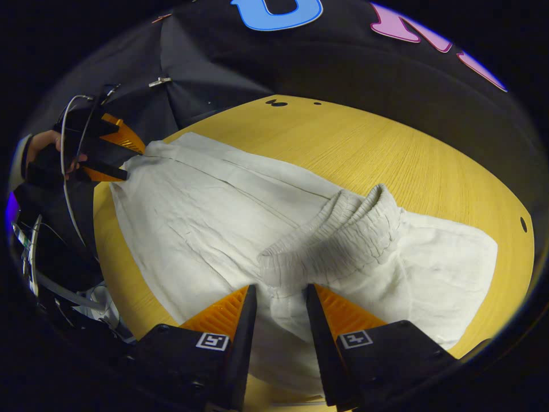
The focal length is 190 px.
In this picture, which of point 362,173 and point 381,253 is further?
point 362,173

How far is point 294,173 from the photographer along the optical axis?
0.245 meters

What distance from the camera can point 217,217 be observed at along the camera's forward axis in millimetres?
214

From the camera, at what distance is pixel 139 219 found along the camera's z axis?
9.16 inches

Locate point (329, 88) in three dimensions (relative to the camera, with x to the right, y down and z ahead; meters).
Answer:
(0.179, -0.441, 0.469)

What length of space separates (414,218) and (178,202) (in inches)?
12.21

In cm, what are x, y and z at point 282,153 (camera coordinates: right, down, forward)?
(1.5, -10.7, 31.6)

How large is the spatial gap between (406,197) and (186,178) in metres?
0.348

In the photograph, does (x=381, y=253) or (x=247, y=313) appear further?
(x=381, y=253)

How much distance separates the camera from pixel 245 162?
0.278 m

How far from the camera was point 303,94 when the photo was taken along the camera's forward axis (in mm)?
566

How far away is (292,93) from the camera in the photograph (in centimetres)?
59.1

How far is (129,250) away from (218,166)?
206 mm

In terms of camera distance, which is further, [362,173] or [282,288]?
[362,173]

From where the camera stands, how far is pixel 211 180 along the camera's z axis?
0.866 feet

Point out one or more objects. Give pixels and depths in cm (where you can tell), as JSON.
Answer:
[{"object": "waist", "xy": [333, 240]}, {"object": "trousers", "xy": [205, 212], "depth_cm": 22.2}]

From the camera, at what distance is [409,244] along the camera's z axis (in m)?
0.146

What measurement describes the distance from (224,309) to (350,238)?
0.112m
